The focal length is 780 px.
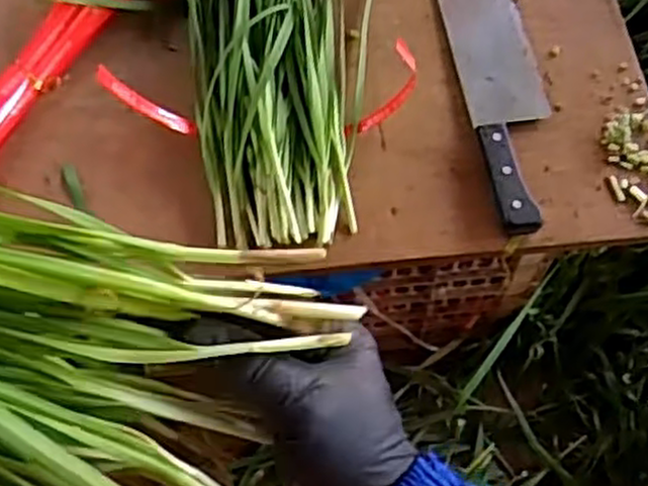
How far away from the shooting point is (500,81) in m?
0.643

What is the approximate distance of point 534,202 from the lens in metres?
0.586

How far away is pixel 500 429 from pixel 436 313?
0.468 ft

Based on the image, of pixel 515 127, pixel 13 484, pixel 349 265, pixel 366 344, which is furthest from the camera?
pixel 515 127

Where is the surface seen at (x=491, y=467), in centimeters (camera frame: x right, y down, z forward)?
(17.4, 23.2, 79.5)

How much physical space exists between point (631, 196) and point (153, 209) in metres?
0.371

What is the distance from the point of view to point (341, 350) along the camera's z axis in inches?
12.83

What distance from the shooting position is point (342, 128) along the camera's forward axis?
0.621 m

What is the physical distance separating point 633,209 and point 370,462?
38.1 cm

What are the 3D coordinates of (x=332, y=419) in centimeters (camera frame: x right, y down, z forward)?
(0.3, 7.0, 30.6)

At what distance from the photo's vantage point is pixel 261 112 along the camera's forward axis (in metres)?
0.601

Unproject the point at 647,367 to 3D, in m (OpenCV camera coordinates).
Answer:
(0.337, 0.129, 0.793)

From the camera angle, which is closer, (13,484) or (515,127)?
(13,484)

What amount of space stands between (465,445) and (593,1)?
1.467 ft

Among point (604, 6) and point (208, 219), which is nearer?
point (208, 219)

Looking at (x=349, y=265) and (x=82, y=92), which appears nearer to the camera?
(x=349, y=265)

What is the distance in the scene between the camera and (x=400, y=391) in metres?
0.816

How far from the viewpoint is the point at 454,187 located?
1.979ft

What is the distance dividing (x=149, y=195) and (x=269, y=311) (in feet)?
1.116

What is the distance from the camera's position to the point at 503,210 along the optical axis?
1.900ft

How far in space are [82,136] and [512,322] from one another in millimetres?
437

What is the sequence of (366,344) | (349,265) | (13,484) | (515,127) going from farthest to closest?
(515,127) > (349,265) > (366,344) > (13,484)

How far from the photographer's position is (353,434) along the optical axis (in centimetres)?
30.7
